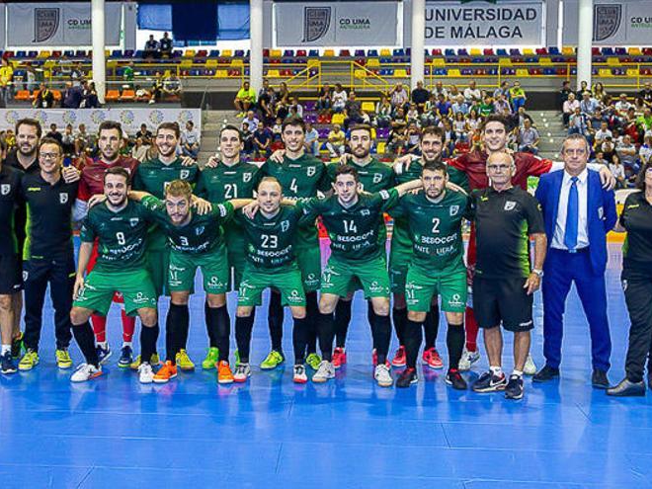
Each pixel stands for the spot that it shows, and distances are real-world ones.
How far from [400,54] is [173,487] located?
26.2 m

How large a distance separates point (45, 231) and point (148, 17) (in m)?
25.5

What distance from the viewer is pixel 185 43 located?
2988 cm

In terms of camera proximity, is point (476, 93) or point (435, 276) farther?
point (476, 93)

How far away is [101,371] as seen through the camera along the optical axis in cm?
631

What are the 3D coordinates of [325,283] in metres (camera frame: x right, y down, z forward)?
(0.00, 0.29, 6.22)

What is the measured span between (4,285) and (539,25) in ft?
85.6

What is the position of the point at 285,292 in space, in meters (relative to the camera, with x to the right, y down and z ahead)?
(-0.30, 0.36, 6.13)

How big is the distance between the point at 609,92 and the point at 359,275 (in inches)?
882

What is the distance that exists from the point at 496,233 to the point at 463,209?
29 cm

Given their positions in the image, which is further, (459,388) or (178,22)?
(178,22)

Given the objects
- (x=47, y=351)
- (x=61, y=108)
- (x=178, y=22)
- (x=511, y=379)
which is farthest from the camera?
(x=178, y=22)

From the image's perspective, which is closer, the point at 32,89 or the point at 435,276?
the point at 435,276

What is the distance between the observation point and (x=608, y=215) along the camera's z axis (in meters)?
6.22

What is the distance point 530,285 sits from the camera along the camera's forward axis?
576cm

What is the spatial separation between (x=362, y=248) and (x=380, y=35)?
24439 mm

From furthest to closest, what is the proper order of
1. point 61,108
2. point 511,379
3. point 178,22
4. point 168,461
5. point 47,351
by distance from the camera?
point 178,22 → point 61,108 → point 47,351 → point 511,379 → point 168,461

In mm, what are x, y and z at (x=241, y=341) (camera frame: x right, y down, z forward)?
(-629, 721, 6171)

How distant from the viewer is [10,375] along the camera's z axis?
20.3 ft

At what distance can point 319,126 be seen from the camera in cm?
2237

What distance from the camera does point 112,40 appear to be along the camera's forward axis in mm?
29967

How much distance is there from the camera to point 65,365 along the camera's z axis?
647 cm

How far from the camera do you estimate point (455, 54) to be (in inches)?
1128
